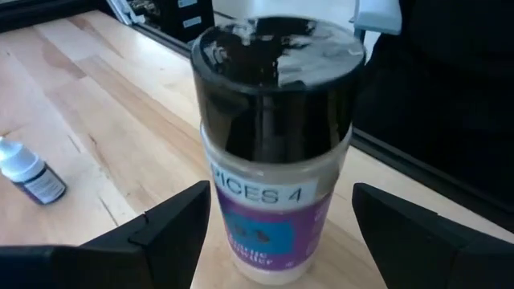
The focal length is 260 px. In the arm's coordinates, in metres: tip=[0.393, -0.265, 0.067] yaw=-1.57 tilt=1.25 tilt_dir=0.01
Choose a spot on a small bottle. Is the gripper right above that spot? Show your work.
Small bottle: at (26, 168)
Going straight down, the gripper lands at: (283, 192)
Offset right in the image ≈ -0.141 m
Offset up in the image ≈ 0.031 m
Image right, in the arm's axes = (cos(yaw), sin(yaw)) = (cos(-1.57), sin(-1.57)) = (0.001, -1.000)
Image up, in the arm's axes = (-sin(yaw), cos(yaw)) = (1.000, 0.001)
Move = offset right * image right + offset up * image up = -0.141 * (0.001, -1.000) + 0.031 * (1.000, 0.001) = (0.031, 0.141) m
Goal = tip + move = (0.393, -0.265) + (0.031, 0.141) = (0.424, -0.124) m
Length of the move = sqrt(0.031^2 + 0.141^2) = 0.144 m
Lined up (within 0.02 m)? 0.144 >= 0.02, so no
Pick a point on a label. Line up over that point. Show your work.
Label: at (46, 188)
Going straight down, the gripper lands at: (283, 192)
Offset right in the image ≈ -0.141 m
Offset up in the image ≈ 0.033 m
Image right, in the arm's axes = (cos(yaw), sin(yaw)) = (cos(-1.57), sin(-1.57)) = (0.001, -1.000)
Image up, in the arm's axes = (-sin(yaw), cos(yaw)) = (1.000, 0.001)
Move = offset right * image right + offset up * image up = -0.141 * (0.001, -1.000) + 0.033 * (1.000, 0.001) = (0.033, 0.141) m
Goal = tip + move = (0.393, -0.265) + (0.033, 0.141) = (0.426, -0.124) m
Length of the move = sqrt(0.033^2 + 0.141^2) = 0.145 m
Already lined up (within 0.02 m)? 0.145 >= 0.02, so no
